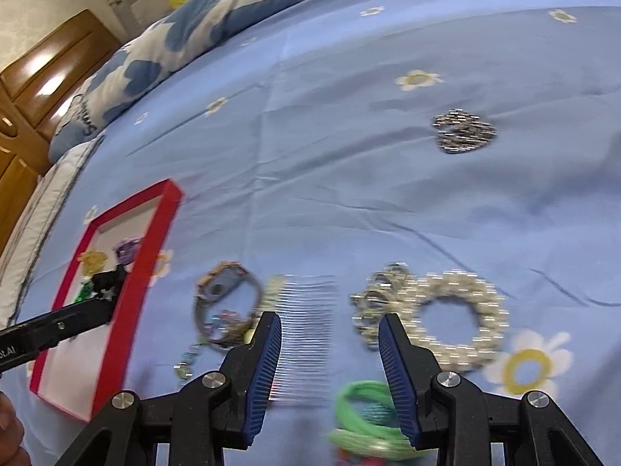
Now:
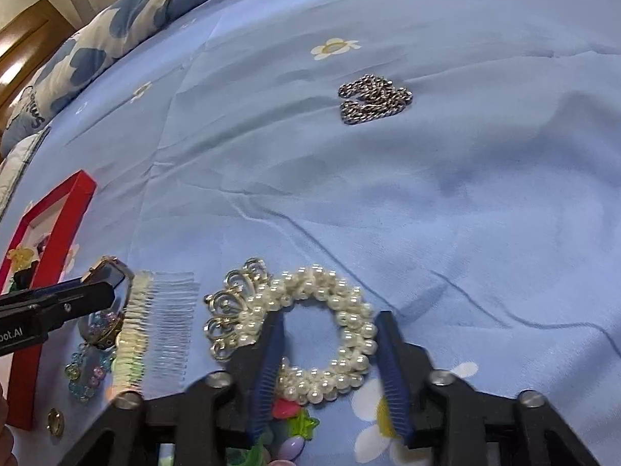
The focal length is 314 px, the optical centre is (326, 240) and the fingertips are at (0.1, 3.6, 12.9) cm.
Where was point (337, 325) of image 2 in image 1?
[476, 312]
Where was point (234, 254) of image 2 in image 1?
[368, 260]
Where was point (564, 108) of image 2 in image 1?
[615, 146]
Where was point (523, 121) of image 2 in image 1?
[586, 157]
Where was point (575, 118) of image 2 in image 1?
out of view
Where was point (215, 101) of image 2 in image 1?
[311, 122]
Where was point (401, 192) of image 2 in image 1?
[503, 212]
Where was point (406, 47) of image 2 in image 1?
[485, 83]
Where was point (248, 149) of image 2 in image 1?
[361, 170]
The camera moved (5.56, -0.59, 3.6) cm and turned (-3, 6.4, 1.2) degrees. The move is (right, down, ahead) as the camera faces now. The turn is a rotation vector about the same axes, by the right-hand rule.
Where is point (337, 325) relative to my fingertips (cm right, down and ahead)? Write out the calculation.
Match in image 1: (476, 312)
Lens distortion: too large to triangulate
Estimated depth: about 12.6 cm
Right of the camera = (x - centre x) * depth / focal length = (337 - 326) * 12.6 / 314 = 0.4 cm
Down from the camera = (y - centre y) * depth / focal length = (325 - 240) * 12.6 / 314 = 3.4 cm
Offset = (right, down, depth) - fingertips = (0.4, 3.4, 12.6) - (0.1, 3.6, 12.9) = (0.3, -0.2, -0.3) cm
Between the fingers? yes
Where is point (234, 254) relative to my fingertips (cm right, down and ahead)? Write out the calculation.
Match in image 1: (368, 260)
Lens distortion: small
With the camera's turn undone = (368, 260) rotated by (3, -6.4, -1.2) degrees = (333, 243)
Disparity in x = 333 - 234 = 99 px
Pixels from centre = 333 - 326 = 7 px
Depth = (focal length * move right - pixels from centre * move ahead) / disparity = (314 * 5.56 - 7 * 3.6) / 99 = (1745.84 - 25.2) / 99 = 1720.64 / 99 = 17.4 cm
Right of the camera: about -5.3 cm
Down from the camera: about 0.8 cm
Offset = (right, down, depth) - fingertips = (-5.3, 0.8, 17.4) - (0.1, 3.6, 12.9) = (-5.4, -2.8, 4.5) cm
Between the fingers? no
